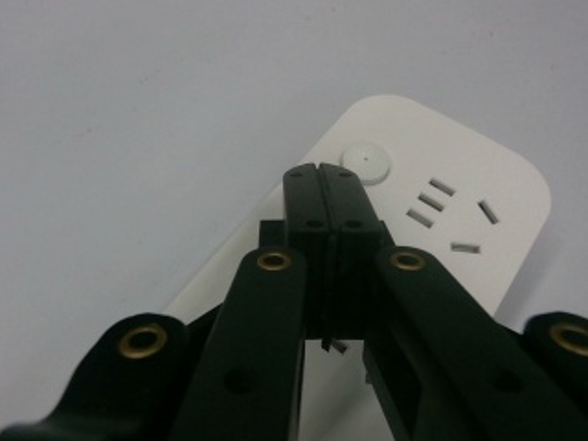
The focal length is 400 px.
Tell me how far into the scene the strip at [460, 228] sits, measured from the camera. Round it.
about 4 in
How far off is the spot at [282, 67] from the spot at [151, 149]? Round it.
about 3 in
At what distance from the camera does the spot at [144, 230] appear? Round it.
about 6 in
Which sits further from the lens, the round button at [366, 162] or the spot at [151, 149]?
the spot at [151, 149]
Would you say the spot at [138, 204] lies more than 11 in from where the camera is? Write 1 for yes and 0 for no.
0
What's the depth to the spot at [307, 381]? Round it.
about 3 in
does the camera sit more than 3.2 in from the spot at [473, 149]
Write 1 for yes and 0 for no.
1
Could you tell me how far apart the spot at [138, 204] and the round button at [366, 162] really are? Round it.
about 3 in
